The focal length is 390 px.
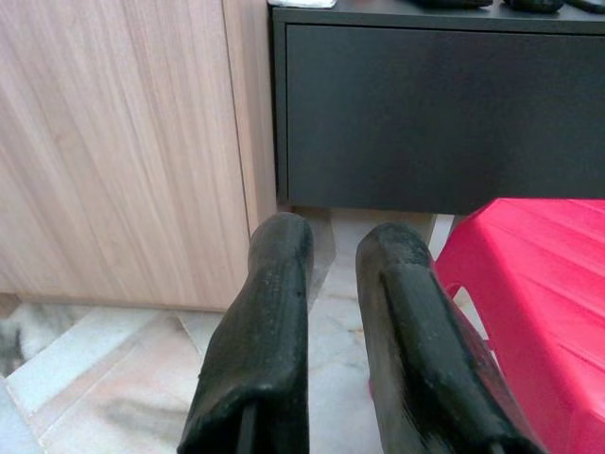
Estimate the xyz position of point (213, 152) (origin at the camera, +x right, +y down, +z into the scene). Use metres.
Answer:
(-0.114, -0.088, 0.489)

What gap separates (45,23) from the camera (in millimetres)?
406

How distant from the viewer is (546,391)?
25.0cm

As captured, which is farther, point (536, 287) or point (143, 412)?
point (143, 412)

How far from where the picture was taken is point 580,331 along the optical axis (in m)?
0.267

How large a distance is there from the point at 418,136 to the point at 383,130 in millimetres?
59

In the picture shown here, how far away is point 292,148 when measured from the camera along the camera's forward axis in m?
0.662

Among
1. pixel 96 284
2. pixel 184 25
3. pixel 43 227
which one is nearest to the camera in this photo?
pixel 184 25

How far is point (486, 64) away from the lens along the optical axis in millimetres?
551

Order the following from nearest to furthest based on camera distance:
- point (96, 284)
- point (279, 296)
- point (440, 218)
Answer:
point (279, 296)
point (96, 284)
point (440, 218)

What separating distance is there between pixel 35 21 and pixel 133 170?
0.618ft

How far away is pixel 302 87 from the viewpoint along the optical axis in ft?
1.942

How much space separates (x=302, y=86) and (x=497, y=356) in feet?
1.489

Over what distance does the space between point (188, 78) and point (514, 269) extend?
1.254 feet

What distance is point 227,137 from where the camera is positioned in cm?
47.4

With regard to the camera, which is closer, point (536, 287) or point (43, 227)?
point (536, 287)

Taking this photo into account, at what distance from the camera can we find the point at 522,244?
0.341 m

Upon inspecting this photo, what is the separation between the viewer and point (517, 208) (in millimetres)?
384

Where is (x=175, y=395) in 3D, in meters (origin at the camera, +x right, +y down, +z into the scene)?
(-0.221, 0.301, 0.658)

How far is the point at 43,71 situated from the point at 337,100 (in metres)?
0.388

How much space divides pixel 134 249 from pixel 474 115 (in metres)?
0.579

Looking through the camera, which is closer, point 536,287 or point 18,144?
point 536,287

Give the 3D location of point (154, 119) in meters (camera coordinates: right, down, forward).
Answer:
(-0.181, -0.124, 0.466)
